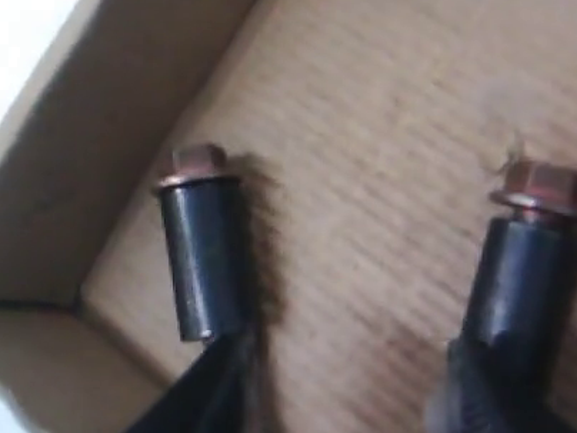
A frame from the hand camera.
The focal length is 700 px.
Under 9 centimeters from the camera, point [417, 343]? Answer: no
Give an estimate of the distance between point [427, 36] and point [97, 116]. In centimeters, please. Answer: About 7.6 centimeters apart.
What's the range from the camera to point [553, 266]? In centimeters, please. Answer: Close to 12.9 centimeters.
